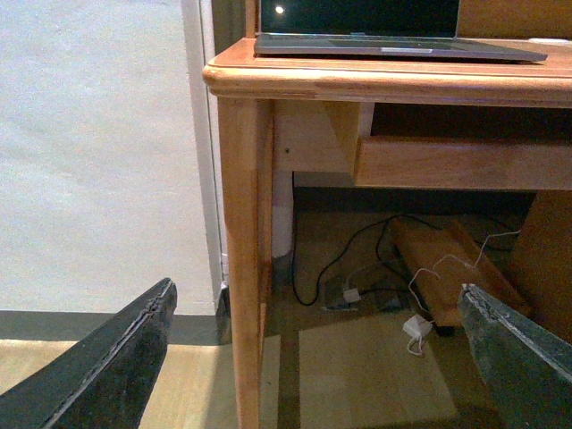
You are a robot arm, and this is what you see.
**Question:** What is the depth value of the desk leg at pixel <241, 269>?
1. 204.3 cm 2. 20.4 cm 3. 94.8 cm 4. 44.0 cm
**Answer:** 4

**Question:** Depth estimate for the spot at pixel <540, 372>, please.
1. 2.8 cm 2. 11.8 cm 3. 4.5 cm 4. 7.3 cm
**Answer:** 4

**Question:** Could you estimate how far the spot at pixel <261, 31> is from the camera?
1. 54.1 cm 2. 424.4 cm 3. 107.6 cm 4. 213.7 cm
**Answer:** 1

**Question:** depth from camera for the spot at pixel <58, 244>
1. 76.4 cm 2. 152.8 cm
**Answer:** 1

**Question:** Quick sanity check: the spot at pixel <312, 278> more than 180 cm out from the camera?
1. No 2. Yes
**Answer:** 1

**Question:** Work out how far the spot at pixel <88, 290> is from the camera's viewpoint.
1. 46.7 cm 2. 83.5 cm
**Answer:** 2

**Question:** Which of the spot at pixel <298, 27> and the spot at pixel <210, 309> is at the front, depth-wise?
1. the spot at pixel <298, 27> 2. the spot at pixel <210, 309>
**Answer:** 1

